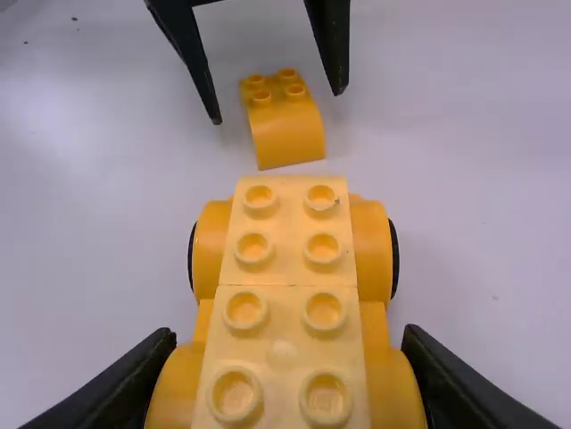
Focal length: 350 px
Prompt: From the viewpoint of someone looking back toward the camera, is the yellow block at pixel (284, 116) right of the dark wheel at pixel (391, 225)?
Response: yes

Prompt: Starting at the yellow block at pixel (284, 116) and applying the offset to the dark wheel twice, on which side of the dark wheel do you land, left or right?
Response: right

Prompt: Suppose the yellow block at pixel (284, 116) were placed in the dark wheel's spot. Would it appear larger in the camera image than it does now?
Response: yes

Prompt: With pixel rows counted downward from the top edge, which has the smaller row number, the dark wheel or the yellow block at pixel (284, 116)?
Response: the yellow block

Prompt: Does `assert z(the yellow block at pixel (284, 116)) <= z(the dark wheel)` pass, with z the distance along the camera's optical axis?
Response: no

